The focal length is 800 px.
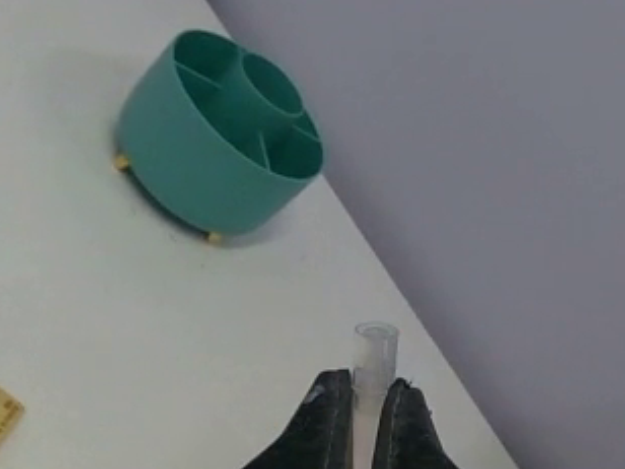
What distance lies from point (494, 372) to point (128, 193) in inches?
16.44

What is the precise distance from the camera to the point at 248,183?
0.597 m

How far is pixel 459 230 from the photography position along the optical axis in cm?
82.2

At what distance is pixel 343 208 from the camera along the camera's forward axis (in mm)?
892

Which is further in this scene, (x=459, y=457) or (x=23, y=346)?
(x=459, y=457)

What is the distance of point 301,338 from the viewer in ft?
2.165

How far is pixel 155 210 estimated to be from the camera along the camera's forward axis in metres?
0.632

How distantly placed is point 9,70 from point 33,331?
0.228m

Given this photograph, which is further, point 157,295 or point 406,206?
point 406,206

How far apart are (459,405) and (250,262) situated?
26.3 centimetres

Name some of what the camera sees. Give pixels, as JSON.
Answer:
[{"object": "thin clear tube", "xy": [374, 346]}]

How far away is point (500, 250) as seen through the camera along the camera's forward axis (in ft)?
2.627

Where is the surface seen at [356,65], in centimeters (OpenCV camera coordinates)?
(4.8, -17.8, 86.8)

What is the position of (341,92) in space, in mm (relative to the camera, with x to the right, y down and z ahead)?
(34, -152, 881)

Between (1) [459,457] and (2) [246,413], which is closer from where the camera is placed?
(2) [246,413]

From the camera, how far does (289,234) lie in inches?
29.45

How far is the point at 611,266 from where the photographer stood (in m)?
0.742

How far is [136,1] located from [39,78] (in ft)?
0.692
